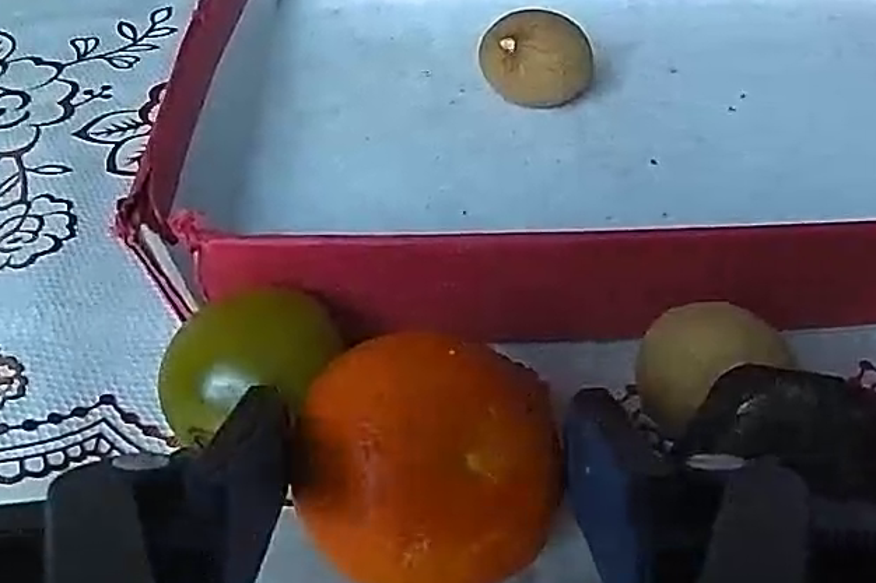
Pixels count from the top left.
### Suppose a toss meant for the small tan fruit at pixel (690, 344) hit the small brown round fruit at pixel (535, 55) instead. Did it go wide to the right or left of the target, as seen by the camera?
left

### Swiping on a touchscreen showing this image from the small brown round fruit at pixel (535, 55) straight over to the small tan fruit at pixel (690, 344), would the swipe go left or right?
right

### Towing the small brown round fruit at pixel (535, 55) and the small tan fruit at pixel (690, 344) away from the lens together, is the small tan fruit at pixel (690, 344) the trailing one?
yes

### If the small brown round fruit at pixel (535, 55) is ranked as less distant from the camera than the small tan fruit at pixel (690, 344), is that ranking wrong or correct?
wrong

